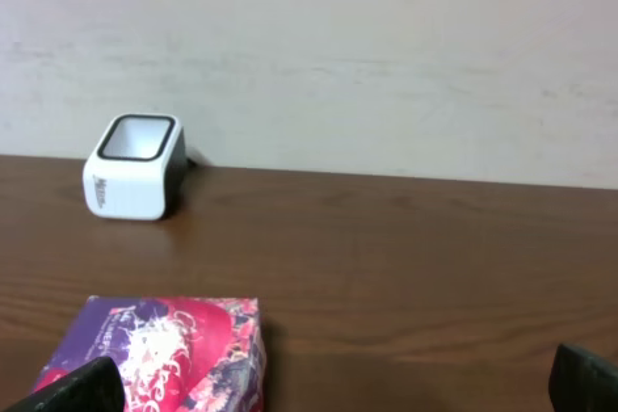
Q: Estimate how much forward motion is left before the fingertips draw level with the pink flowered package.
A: around 0.118 m
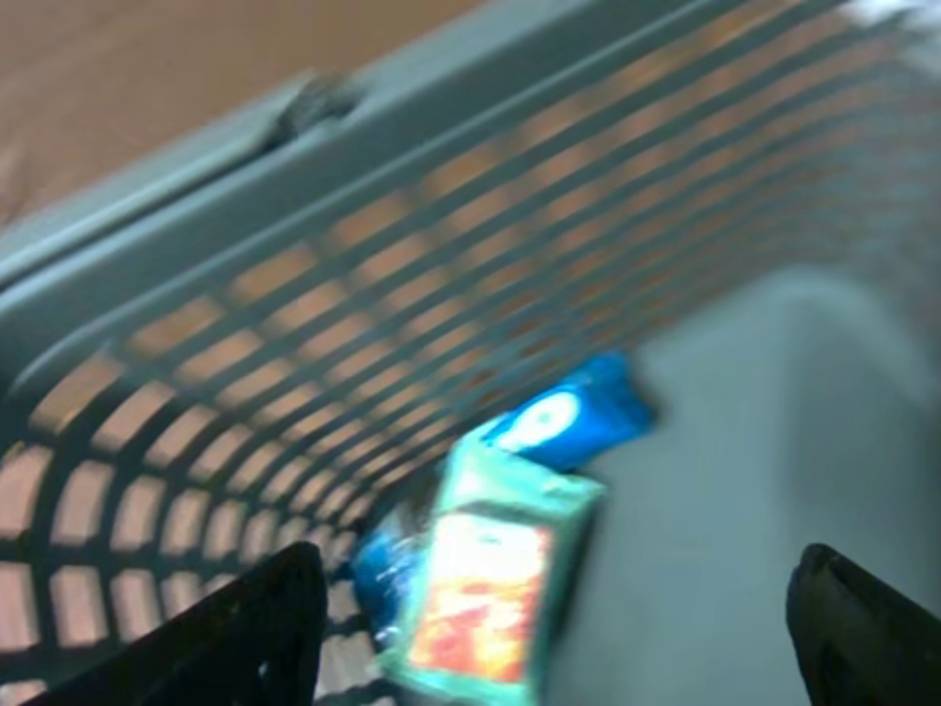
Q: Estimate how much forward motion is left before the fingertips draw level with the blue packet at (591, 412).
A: around 0.231 m
